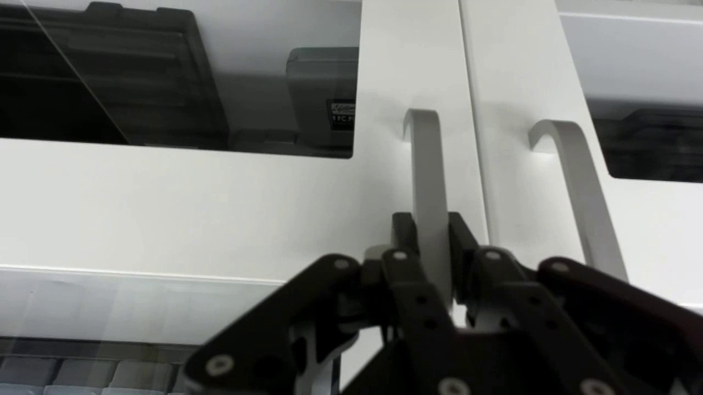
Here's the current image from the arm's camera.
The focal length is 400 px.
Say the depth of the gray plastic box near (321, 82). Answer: about 0.390 m
